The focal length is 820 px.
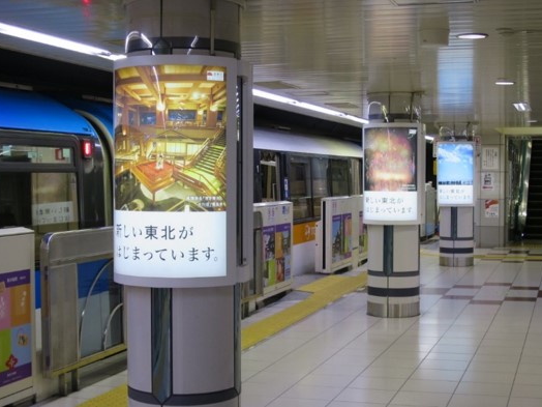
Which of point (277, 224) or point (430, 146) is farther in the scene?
point (430, 146)

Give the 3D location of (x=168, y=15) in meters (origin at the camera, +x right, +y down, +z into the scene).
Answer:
(-0.58, -1.07, 4.69)

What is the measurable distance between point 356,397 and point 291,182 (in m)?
9.34

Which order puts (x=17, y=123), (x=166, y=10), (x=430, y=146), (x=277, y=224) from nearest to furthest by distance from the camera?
(x=166, y=10) → (x=17, y=123) → (x=277, y=224) → (x=430, y=146)

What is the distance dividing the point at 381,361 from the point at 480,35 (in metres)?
3.09

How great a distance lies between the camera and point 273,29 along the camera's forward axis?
6.46 meters

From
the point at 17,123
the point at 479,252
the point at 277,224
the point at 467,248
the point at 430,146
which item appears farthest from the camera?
the point at 430,146

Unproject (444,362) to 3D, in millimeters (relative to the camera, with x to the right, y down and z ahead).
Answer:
(1607, 1478, 7543)

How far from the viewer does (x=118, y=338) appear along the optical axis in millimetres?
7287

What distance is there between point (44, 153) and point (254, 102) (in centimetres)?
580

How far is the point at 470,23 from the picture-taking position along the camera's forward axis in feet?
20.2

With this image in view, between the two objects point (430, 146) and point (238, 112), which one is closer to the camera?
point (238, 112)

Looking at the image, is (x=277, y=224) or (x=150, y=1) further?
(x=277, y=224)

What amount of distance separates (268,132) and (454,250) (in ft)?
13.9

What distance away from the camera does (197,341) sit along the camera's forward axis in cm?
476

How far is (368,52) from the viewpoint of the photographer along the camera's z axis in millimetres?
7594

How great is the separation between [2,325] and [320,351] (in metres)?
3.35

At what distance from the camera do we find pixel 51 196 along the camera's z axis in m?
8.52

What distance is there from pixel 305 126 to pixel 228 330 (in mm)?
17325

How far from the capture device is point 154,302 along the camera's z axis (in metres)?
4.77

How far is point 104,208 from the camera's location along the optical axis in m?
9.29

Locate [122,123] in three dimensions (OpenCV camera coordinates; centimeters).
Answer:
(-86, -46, 477)

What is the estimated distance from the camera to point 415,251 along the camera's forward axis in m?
10.2
